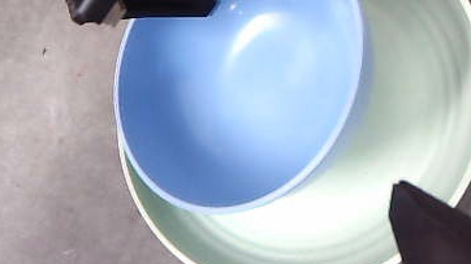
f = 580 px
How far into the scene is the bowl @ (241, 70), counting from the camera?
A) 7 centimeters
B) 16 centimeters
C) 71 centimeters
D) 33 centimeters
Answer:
D
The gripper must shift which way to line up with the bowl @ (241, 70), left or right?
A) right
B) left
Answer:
A
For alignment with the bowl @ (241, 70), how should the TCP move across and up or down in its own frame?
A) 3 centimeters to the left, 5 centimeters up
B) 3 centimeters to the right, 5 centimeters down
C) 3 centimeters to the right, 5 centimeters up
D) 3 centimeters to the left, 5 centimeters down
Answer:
B
